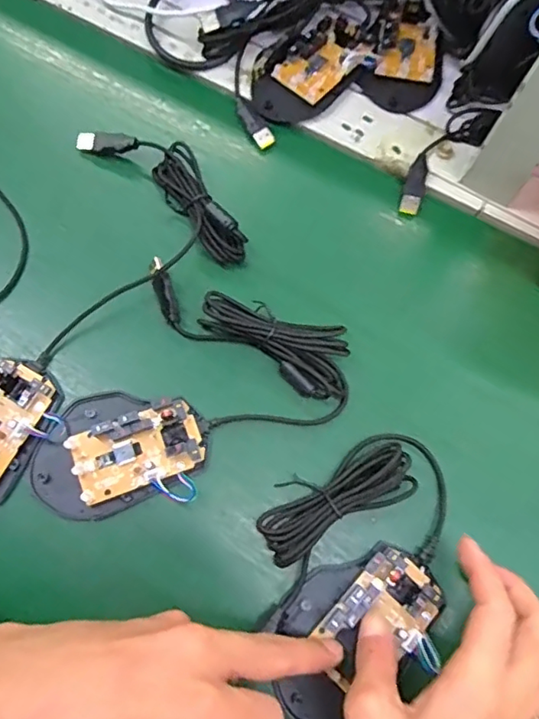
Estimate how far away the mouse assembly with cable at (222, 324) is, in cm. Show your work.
Endpoints: (223, 293), (82, 521)
Actual span ≈ 16.9 cm
Span in pixels = √((223 - 82)² + (521 - 293)²) = 268 px
Focal length ≈ 560 px
Depth = focal length · actual span / span in pixels = 560 · 16.9 / 268 = 35.3 cm
